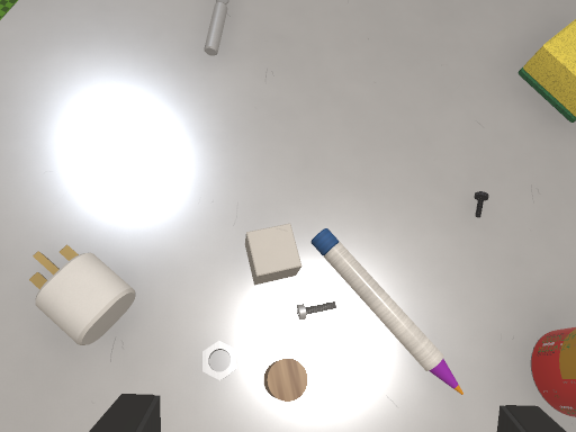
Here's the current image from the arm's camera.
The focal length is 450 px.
The depth at the marker at (384,307) is 10.9 inches.
Measured from the camera, the bolt at (314,309) is 11.0 inches away.
In this image, the depth of the cylinder at (286,379) is roughly 9.5 inches.
From the viewpoint of this photo, the cube at (272,253) is 10.5 inches away.
The depth offset of the spot at (210,188) relative to the nut at (210,352) is 1.8 inches.
